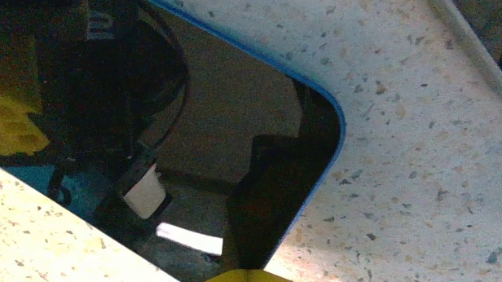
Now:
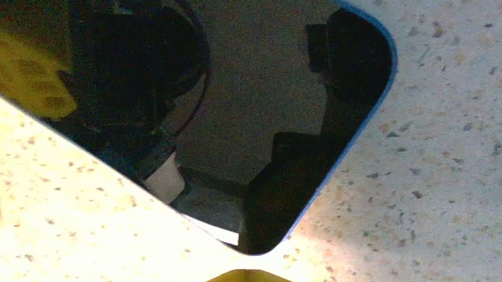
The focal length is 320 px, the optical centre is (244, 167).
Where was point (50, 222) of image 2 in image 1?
[20, 264]
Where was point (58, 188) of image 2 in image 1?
[26, 231]
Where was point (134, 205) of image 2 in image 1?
[104, 247]
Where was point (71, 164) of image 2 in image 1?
[39, 208]
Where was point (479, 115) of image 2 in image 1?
[422, 164]
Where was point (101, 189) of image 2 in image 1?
[70, 232]
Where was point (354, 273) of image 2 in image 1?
out of view
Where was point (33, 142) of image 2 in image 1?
[0, 186]
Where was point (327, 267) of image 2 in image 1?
out of view
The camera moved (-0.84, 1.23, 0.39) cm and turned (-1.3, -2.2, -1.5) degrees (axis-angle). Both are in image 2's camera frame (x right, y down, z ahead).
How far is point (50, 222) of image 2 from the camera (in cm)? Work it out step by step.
Match in image 1: (20, 264)
Lens distortion: small
With the camera's turn undone = (20, 264) rotated by (1.3, 2.2, 1.5) degrees = (37, 248)
Parallax in y = 248 - 222 = 26 px
Pixels from centre = 248 - 167 = 81 px
Depth = (focal length * move down - pixels from centre * move ahead) / parallax = (320 * 1.23 - 81 * 0.39) / 26 = (393.6 - 31.59) / 26 = 362.01 / 26 = 13.9 cm
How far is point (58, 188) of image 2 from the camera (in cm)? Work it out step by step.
Match in image 1: (26, 231)
Lens distortion: small
With the camera's turn undone = (26, 231) rotated by (1.3, 2.2, 1.5) degrees = (43, 217)
Parallax in y = 217 - 188 = 29 px
Pixels from centre = 217 - 167 = 50 px
Depth = (focal length * move down - pixels from centre * move ahead) / parallax = (320 * 1.23 - 50 * 0.39) / 29 = (393.6 - 19.5) / 29 = 374.1 / 29 = 12.9 cm
